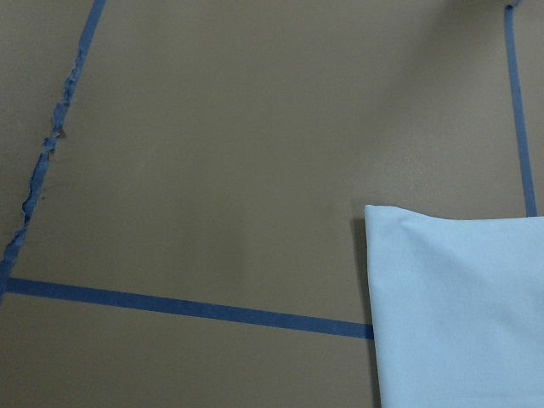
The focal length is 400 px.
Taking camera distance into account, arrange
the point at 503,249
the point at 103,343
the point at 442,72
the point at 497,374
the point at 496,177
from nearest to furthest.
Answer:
the point at 103,343 < the point at 497,374 < the point at 503,249 < the point at 496,177 < the point at 442,72

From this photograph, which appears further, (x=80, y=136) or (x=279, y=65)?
(x=279, y=65)

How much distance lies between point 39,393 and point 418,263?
27.7 centimetres

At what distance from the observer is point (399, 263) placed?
303 mm

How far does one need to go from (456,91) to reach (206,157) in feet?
0.794

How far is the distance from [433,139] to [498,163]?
0.062m

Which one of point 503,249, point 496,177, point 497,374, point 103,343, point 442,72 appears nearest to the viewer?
point 103,343

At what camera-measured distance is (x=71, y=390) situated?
252mm

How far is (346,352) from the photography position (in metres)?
0.280

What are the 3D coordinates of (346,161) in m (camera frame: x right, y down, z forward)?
(0.062, -0.038, 0.333)

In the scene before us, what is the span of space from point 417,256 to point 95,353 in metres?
0.242

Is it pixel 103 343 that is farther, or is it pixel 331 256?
pixel 331 256

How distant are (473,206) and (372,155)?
0.310ft

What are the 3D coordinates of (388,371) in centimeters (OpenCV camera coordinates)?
(8.1, 11.6, 27.7)

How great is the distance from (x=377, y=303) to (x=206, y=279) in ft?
0.417

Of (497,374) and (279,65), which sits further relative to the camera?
(279,65)

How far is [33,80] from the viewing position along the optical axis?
0.323 metres

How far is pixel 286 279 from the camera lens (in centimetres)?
29.3

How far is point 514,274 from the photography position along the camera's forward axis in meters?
0.314

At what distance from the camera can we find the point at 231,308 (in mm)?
281

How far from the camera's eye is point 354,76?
36.3cm

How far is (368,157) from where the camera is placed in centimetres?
33.7

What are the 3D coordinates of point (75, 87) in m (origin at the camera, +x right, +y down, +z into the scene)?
(-0.162, -0.097, 0.325)
